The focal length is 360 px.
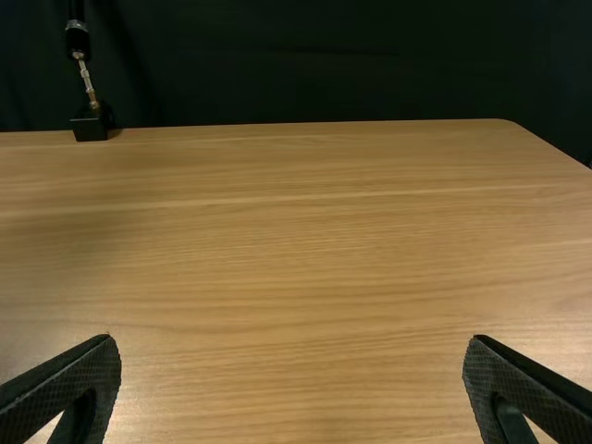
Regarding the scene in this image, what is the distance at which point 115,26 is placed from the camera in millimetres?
578

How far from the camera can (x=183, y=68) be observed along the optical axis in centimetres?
61.8

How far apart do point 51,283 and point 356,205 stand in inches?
12.11

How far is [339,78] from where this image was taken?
636 mm

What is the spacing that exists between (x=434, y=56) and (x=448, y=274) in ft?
1.52

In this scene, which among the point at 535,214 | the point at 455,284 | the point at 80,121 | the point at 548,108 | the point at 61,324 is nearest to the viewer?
the point at 61,324

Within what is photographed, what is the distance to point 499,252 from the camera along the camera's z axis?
1.133 ft

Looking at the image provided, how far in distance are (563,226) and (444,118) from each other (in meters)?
0.37

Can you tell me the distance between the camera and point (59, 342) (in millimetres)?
260

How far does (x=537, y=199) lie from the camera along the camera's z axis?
0.42m

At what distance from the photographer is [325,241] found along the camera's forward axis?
14.02 inches

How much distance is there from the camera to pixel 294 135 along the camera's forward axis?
56.1 cm

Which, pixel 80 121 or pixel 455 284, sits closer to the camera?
pixel 455 284

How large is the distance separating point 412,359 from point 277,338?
97mm

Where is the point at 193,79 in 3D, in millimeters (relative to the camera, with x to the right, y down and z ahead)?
(-169, -254, 628)

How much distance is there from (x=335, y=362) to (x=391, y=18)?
1.859 ft

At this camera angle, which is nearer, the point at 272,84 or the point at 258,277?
the point at 258,277

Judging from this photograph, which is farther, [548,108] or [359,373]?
[548,108]

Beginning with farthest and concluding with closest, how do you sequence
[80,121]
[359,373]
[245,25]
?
[245,25] > [80,121] > [359,373]

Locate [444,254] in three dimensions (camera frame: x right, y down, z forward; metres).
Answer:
(0.147, 0.030, 0.342)

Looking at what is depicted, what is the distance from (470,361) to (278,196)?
13.44 inches

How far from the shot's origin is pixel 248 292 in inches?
11.85

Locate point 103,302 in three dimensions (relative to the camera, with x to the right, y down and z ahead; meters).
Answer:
(-0.152, 0.065, 0.291)
